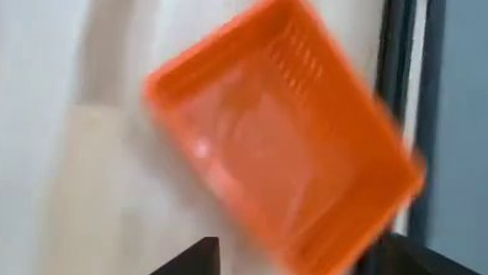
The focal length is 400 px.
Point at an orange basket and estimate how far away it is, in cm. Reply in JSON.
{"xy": [274, 119], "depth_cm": 31.6}
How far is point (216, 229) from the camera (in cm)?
30.0
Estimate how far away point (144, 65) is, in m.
0.290
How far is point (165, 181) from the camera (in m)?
0.289
